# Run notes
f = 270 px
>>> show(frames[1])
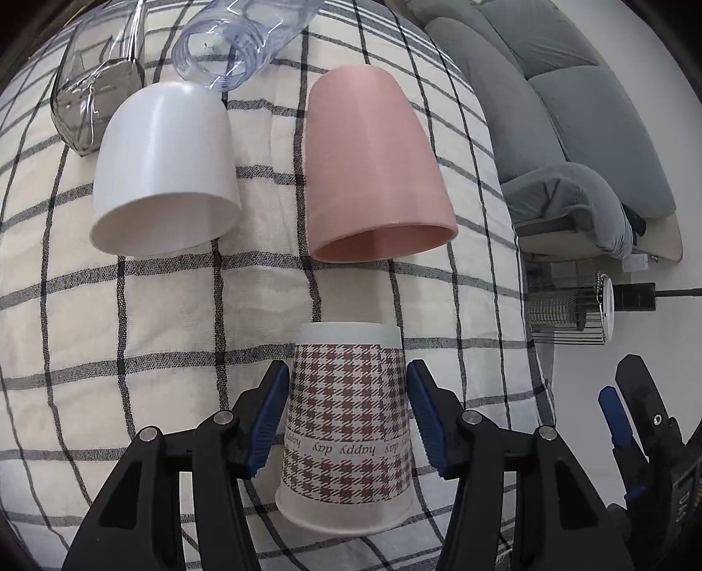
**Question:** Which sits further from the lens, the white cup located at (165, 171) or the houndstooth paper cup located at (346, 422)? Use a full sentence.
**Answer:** Of the houndstooth paper cup located at (346, 422) and the white cup located at (165, 171), the one sitting further away is the houndstooth paper cup.

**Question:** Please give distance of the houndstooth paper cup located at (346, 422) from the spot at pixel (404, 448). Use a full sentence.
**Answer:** distance from the houndstooth paper cup located at (346, 422) to the spot at pixel (404, 448) is roughly 31 mm

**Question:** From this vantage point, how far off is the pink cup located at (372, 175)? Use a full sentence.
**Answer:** The pink cup located at (372, 175) has a depth from the camera of 98 mm.

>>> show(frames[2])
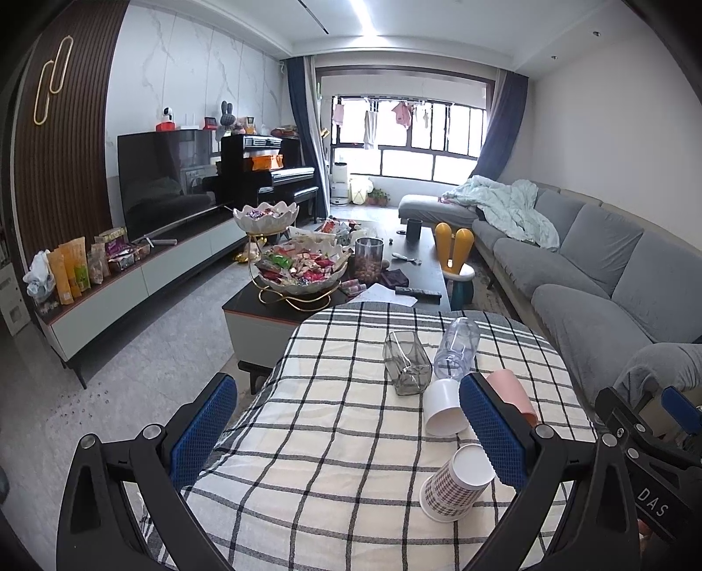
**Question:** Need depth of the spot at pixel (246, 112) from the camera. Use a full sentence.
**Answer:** The spot at pixel (246, 112) appears at a camera distance of 2282 mm.

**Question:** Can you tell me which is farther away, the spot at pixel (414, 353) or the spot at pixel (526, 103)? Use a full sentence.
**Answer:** Ranking the spot at pixel (414, 353) and the spot at pixel (526, 103) by depth, the farther comes out as the spot at pixel (526, 103).

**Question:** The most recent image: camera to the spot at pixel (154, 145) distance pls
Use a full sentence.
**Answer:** The spot at pixel (154, 145) appears at a camera distance of 1258 mm.

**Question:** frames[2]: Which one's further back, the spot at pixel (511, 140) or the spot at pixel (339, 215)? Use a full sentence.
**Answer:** Depth comparison of the spot at pixel (511, 140) and the spot at pixel (339, 215): the farther is the spot at pixel (339, 215).

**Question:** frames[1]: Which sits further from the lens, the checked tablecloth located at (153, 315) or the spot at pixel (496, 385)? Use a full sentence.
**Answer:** Of the spot at pixel (496, 385) and the checked tablecloth located at (153, 315), the one sitting further away is the spot at pixel (496, 385).

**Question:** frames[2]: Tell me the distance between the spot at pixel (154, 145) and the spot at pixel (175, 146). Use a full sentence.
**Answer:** The spot at pixel (154, 145) and the spot at pixel (175, 146) sit about 211 mm from each other.

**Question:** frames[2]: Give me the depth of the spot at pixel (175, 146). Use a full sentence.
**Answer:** The camera sees the spot at pixel (175, 146) at a depth of 1448 mm.

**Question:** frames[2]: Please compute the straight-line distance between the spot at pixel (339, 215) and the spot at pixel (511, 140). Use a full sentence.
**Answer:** The spot at pixel (511, 140) lies at a distance from the spot at pixel (339, 215) of about 2563 mm.

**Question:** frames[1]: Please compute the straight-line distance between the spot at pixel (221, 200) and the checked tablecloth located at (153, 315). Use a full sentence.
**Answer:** The 3D distance between the spot at pixel (221, 200) and the checked tablecloth located at (153, 315) comes to 75 mm.

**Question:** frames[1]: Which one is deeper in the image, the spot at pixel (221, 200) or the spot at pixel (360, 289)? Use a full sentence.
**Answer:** When the spot at pixel (360, 289) and the spot at pixel (221, 200) are compared by camera distance, the farther is the spot at pixel (360, 289).

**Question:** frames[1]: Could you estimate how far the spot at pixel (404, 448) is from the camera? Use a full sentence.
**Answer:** In camera coordinates, the spot at pixel (404, 448) has a depth of 102 mm.

